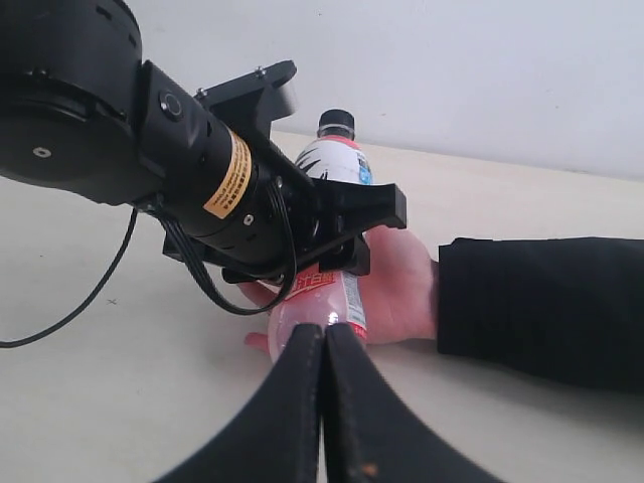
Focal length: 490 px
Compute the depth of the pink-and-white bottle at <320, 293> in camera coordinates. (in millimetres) 278
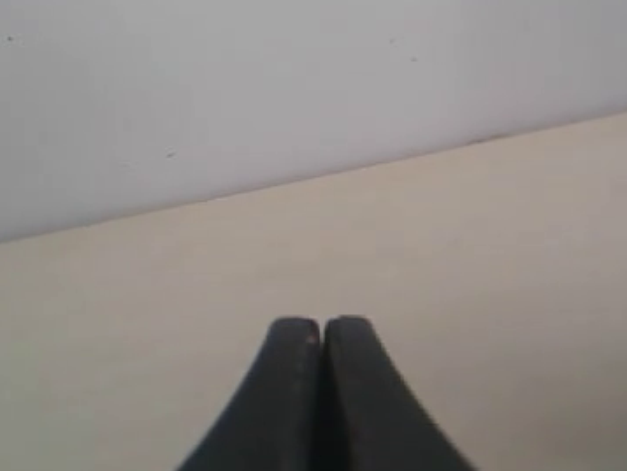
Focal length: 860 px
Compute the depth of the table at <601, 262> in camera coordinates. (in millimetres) 522
